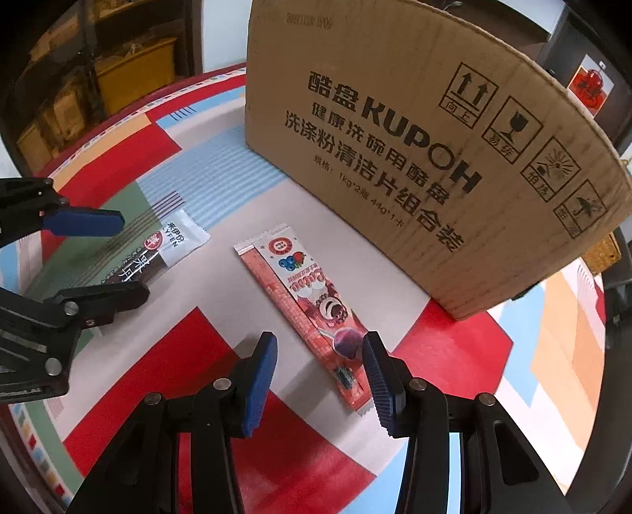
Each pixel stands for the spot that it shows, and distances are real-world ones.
(1) How far from the spot at pixel (285, 295) is the spot at pixel (348, 164)?
Solution: 8.4 centimeters
(2) How far from the spot at pixel (429, 144) is the spot at pixel (280, 325)?
Solution: 12.2 centimeters
(3) How far from the spot at pixel (392, 76) is the spot at pixel (506, 173)?
Solution: 6.3 centimeters
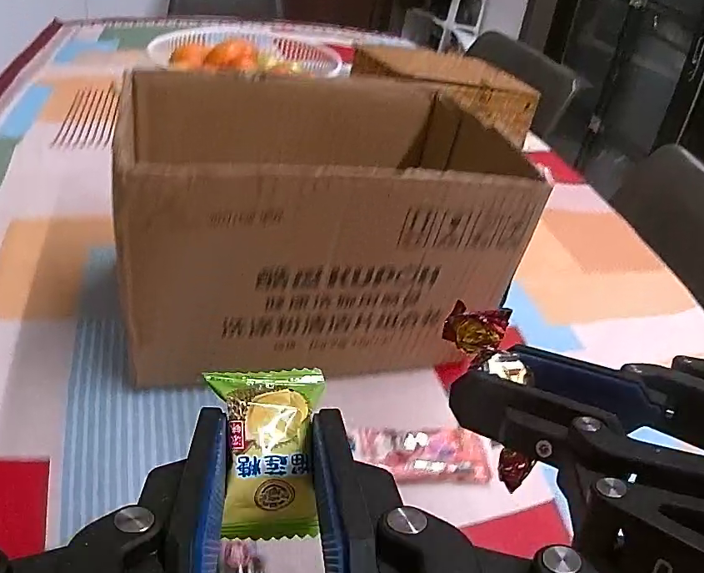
(4) How far from the spot at pixel (591, 179) is the spot at pixel (27, 51)?
Solution: 183.4 centimeters
(5) How far from the spot at pixel (670, 417) is the spot at pixel (43, 453)?
Solution: 29.6 centimeters
(6) How far from the spot at pixel (586, 480) is the spot at pixel (604, 389)?
Solution: 5.5 centimeters
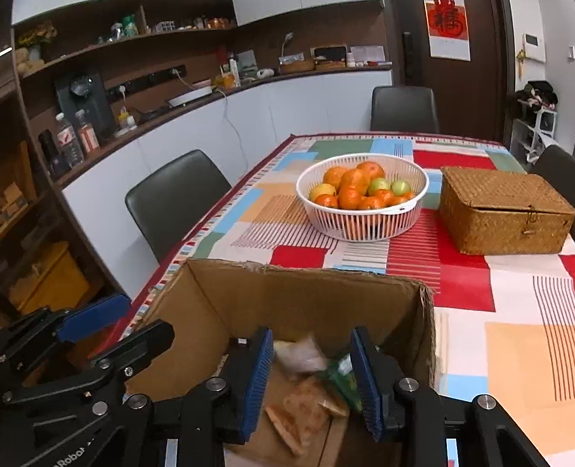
(7) How far from the spot at pixel (336, 457) is the spot at pixel (232, 385)?
Solution: 21.8 centimeters
(8) How far from the spot at pixel (513, 94) is the spot at pixel (329, 73)?
Solution: 141.1 centimeters
(9) How far from the spot at pixel (208, 147) is the spot at pixel (164, 132)?
Solution: 29.9 centimeters
